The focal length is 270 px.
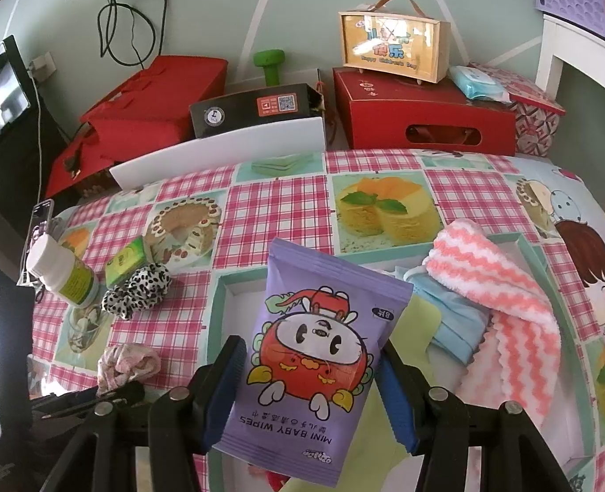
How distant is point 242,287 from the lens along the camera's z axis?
23.6 centimetres

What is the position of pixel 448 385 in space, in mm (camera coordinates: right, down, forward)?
(111, 103, 163)

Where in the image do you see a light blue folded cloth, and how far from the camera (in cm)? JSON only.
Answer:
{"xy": [455, 325], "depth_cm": 17.3}

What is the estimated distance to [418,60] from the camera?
389mm

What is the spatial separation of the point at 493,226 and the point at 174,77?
0.62 m

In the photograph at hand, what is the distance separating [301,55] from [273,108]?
0.31m

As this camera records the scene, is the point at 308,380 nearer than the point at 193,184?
Yes

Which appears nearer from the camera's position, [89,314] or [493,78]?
[89,314]

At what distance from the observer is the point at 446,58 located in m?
0.40

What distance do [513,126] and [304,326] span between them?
55.6cm

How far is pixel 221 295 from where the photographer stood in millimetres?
221

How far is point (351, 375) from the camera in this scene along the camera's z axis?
9.4 centimetres

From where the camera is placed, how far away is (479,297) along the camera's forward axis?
170mm

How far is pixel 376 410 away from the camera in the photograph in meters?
0.15

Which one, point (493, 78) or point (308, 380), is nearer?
point (308, 380)

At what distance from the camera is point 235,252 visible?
27.9 cm

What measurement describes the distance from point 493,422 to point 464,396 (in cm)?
11.9

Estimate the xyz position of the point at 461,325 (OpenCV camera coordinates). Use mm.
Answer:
(120, 57, 172)
